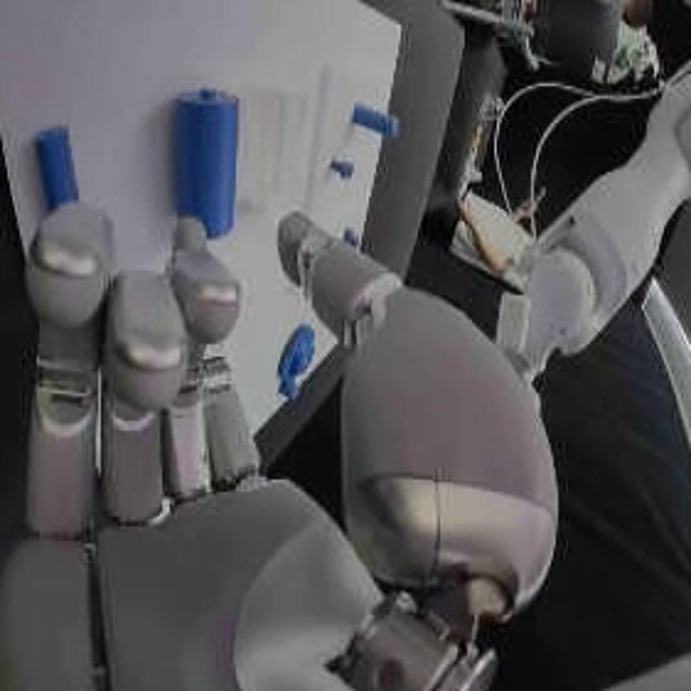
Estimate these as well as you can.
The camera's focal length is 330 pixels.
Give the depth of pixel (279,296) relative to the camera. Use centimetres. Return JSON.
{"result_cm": 29.6}

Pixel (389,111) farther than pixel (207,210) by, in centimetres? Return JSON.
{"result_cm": 21.4}

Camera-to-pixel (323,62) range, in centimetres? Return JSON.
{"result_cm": 21.2}

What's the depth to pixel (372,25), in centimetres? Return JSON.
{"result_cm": 25.4}

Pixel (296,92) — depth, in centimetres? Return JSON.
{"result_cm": 20.0}

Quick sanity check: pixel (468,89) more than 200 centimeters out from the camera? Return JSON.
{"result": false}

